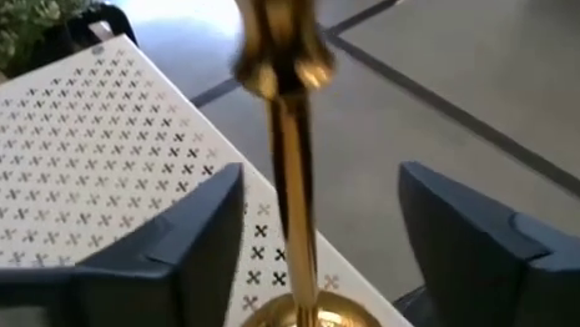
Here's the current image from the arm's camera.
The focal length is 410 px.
Input: What's the left-right and up-down distance between where the gripper is pointing and the gold candlestick at column 285, row 106?
Output: 1.2 cm left, 3.5 cm up.
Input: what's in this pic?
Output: A shiny gold stand with a round base sits between two dark gripper fingers, on a white surface with a pattern of small cut-out shapes.
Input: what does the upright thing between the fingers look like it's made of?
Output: It looks like polished metal, probably brass or something with a gold finish.
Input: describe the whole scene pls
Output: The view looks down past two dark gripper fingers at a shiny gold upright piece near the edge of a white tabletop with a repeating perforated pattern. Beyond the table is a grey floor crossed by dark lines, with a brighter patch of light near the top. Some green foliage shows in the top left corner.
